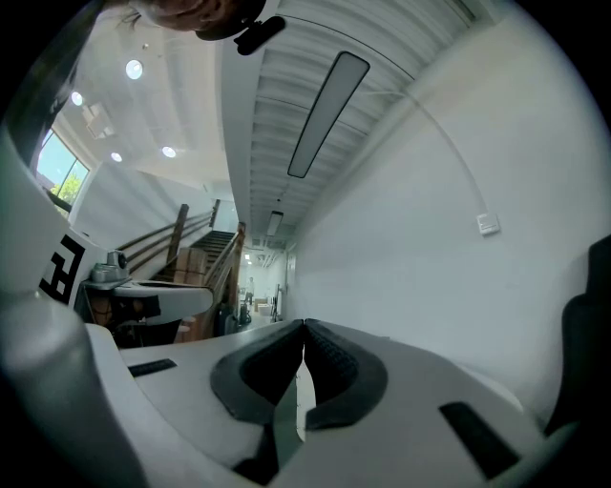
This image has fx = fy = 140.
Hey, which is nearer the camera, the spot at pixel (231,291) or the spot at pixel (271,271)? The spot at pixel (231,291) is closest.
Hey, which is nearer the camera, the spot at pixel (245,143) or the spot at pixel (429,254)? The spot at pixel (429,254) is closest.
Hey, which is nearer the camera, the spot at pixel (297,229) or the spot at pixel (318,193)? The spot at pixel (318,193) is closest.
